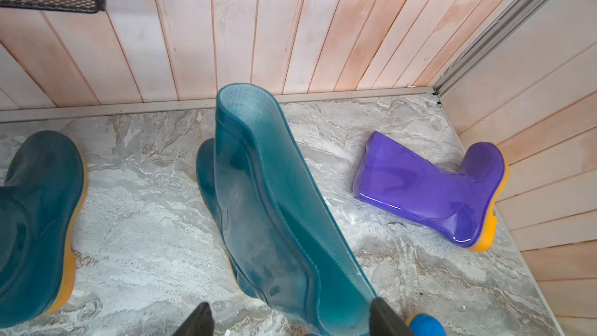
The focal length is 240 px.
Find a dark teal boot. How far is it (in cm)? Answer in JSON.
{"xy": [17, 257], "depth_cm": 24.4}
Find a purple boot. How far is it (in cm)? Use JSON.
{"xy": [442, 200], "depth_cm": 46.0}
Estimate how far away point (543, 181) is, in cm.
51.8
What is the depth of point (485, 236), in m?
0.44
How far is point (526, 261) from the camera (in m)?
0.57
